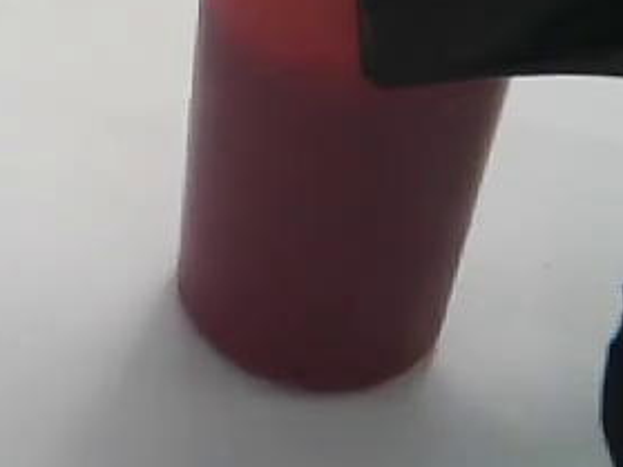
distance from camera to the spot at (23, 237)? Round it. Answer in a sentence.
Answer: The spot at (23, 237) appears at a camera distance of 31 cm.
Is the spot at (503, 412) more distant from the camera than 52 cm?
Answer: no
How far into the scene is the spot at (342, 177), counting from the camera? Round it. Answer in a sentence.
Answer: The camera sees the spot at (342, 177) at a depth of 24 cm.
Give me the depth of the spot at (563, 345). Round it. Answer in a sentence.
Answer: From the viewpoint of this photo, the spot at (563, 345) is 31 cm away.
